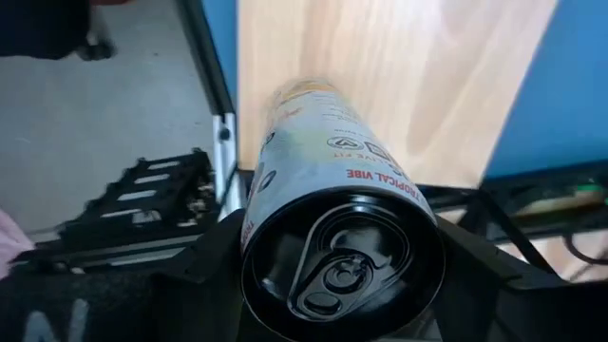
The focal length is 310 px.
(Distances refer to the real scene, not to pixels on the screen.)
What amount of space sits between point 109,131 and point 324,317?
3.975 ft

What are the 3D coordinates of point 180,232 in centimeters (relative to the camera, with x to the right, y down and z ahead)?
(-11.2, 5.3, 26.7)

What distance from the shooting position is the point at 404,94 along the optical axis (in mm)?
210

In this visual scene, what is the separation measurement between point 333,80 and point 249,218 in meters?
0.14

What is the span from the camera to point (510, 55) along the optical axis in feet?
0.65

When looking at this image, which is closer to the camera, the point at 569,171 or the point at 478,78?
the point at 478,78

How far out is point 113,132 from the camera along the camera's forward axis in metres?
1.06

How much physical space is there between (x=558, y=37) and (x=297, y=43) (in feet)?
0.68

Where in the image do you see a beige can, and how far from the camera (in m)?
[332, 209], 0.076 m

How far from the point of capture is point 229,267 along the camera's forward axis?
0.08 meters

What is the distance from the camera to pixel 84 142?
1.08 metres

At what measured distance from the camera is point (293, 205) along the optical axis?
0.245 feet

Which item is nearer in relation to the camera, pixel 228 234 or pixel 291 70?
pixel 228 234

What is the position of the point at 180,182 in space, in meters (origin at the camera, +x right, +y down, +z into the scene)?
(-0.147, 0.013, 0.350)

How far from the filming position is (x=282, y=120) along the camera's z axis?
0.457 ft

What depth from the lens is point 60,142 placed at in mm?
1079

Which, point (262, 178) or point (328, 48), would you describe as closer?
point (262, 178)

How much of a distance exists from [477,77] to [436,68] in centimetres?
3.0
